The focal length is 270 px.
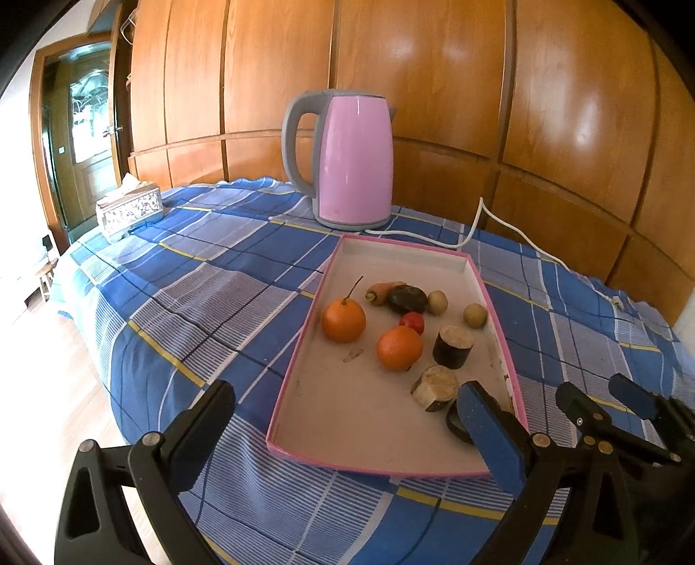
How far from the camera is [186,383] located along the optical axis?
197mm

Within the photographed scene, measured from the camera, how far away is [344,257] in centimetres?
35.5

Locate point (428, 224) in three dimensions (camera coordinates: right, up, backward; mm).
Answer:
(158, 148, -477)

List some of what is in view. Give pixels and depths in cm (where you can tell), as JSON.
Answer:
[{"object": "small carrot", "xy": [382, 290], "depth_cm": 27.9}, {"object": "pink electric kettle", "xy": [352, 161], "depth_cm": 36.8}, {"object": "small red fruit", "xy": [412, 322]}, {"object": "pink-rimmed tray", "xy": [304, 348], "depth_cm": 21.8}, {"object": "tissue box", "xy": [129, 210], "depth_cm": 42.4}]

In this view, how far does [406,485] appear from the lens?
0.147 metres

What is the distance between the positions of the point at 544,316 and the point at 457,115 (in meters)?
0.400

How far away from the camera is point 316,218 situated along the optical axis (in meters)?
0.451

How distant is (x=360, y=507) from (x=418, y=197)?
55.7 cm

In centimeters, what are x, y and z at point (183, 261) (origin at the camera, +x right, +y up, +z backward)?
(-25.0, 6.2, -35.7)

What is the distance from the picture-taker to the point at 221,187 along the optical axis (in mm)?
660

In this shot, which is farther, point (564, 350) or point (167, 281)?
point (167, 281)

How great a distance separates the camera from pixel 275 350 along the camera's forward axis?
0.763 feet

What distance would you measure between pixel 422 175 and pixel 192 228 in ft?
1.585

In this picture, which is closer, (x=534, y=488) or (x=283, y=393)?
(x=534, y=488)

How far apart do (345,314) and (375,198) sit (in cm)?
26.0

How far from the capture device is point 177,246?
397mm

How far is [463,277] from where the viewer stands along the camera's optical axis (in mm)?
338

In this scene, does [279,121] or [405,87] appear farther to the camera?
[279,121]
